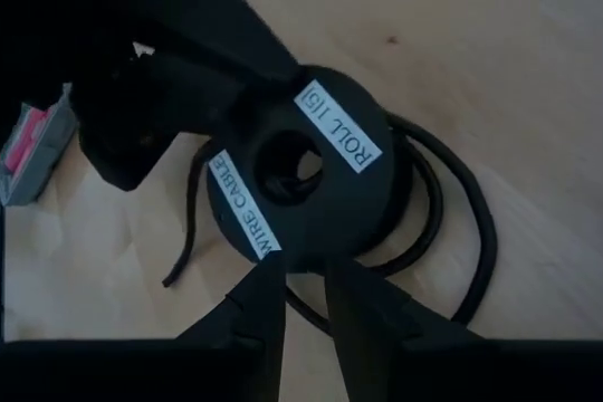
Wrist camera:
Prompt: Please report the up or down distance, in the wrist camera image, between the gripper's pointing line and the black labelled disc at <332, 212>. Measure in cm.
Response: 1.3 centimetres up

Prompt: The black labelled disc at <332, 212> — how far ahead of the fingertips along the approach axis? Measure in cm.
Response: 0.9 centimetres

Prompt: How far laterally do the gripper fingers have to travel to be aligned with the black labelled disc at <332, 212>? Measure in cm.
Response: 0.7 centimetres to the right

